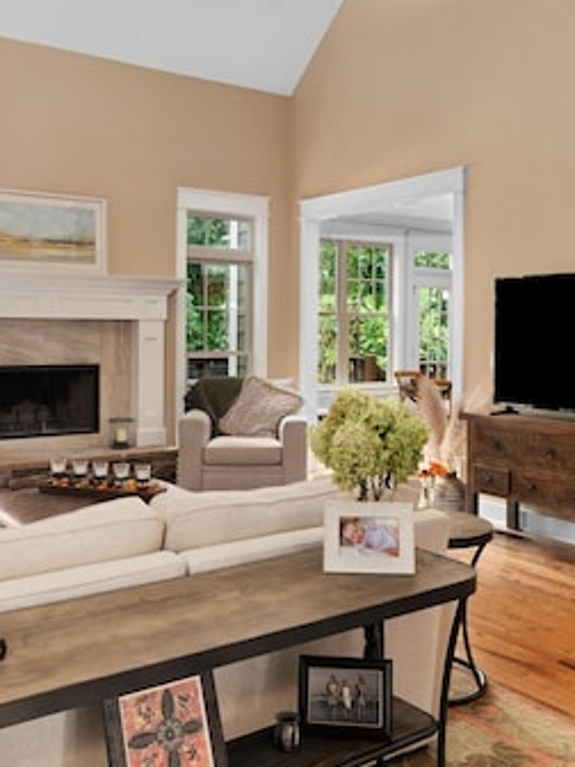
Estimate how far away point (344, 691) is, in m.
1.987
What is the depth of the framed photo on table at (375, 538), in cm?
205.3
